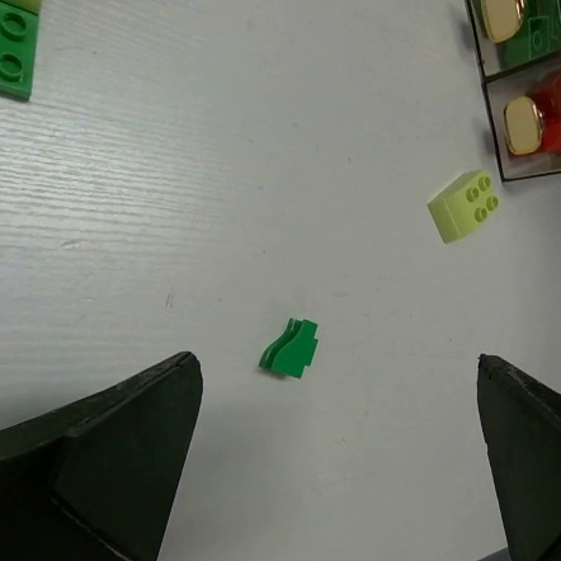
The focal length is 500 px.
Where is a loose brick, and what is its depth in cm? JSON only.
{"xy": [465, 207], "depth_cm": 34.5}
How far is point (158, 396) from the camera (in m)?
0.12
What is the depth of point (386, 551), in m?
0.34
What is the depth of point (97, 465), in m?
0.09
